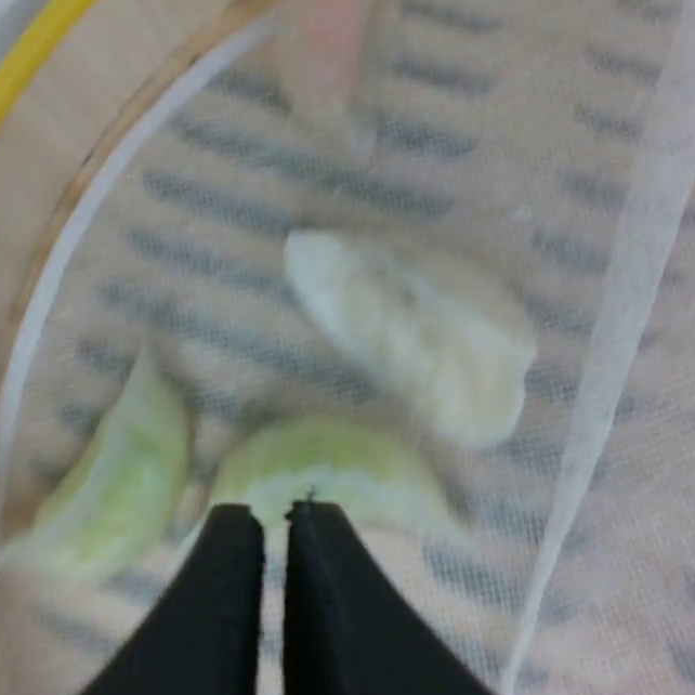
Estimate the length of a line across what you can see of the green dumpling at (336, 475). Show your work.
True size ≈ 4.6 cm
Edges: (217, 472), (437, 479)
Size in the image = √((437 − 217)² + (479 − 472)²) = 220 px
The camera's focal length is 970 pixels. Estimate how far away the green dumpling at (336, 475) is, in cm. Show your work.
Distance from the camera = focal length × true size ÷ size in the image = 970 × 4.6 ÷ 220 = 20.3 cm
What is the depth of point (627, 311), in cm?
20.2
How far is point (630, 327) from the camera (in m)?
0.202
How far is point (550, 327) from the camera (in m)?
0.205
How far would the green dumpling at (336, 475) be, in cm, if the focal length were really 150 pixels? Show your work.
Distance from the camera = focal length × true size ÷ size in the image = 150 × 4.6 ÷ 220 = 3.1 cm
